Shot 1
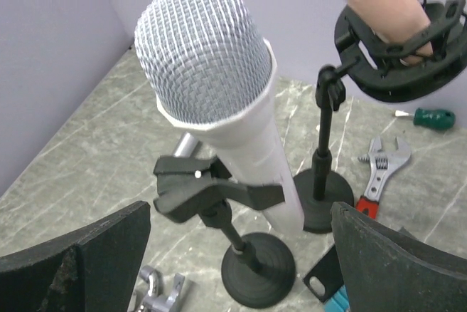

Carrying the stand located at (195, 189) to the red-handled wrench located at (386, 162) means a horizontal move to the right in the frame.
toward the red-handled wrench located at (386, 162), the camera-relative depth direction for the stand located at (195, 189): farther
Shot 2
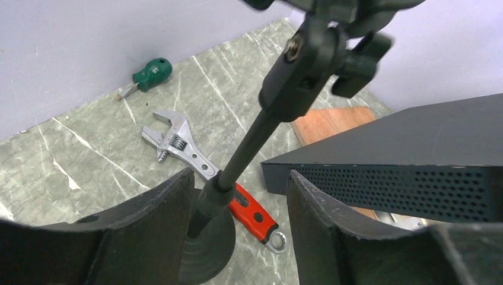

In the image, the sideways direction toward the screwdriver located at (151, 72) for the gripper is left.
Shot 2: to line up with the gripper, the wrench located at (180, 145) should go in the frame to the right.
